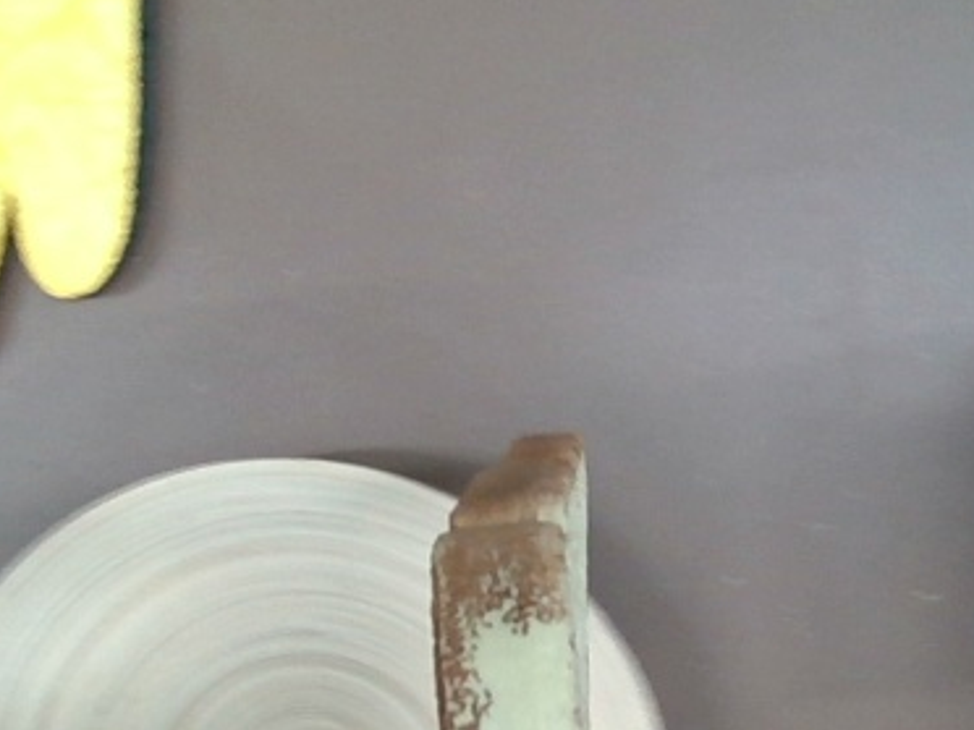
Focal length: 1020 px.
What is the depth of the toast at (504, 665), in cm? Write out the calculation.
Real span ≈ 1.9 cm
Edges: (436, 667), (588, 664)
Span in the image = √((588 - 436)² + (667 - 664)²) = 152 px
Distance = focal length × real span / span in the image = 1020 × 1.9 / 152 = 12.8 cm
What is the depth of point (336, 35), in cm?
41.3
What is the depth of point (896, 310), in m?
0.43
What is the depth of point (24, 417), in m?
0.42
